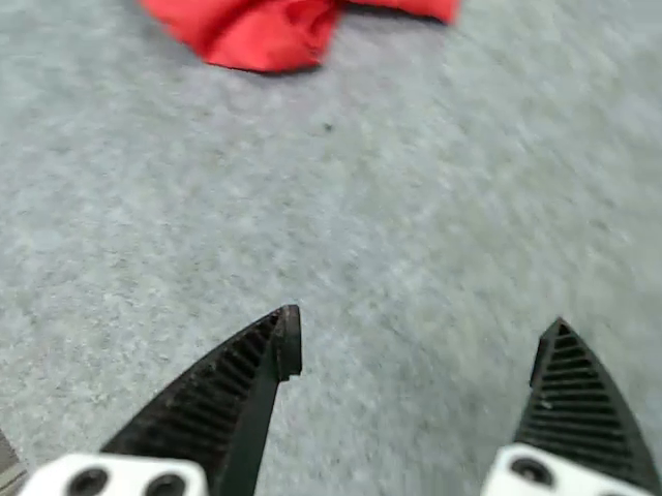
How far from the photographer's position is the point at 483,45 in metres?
0.25

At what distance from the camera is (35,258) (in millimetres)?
254

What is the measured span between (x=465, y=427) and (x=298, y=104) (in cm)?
18.5

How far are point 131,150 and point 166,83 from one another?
0.04 meters

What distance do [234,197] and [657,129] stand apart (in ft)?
0.72

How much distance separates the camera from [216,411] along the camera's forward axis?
91 mm

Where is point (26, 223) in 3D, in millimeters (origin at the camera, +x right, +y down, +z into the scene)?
(-160, -11, 257)

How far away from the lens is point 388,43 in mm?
254

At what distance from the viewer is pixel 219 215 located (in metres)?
0.25

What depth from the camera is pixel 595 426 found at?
3.37 inches

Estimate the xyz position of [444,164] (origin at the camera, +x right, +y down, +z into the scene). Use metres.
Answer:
(0.064, -0.040, 0.241)

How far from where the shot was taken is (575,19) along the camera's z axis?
24.9 cm

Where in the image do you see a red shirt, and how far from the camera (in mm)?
(258, 31), 251 mm

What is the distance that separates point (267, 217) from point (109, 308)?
96 mm

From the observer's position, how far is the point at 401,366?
0.763 feet
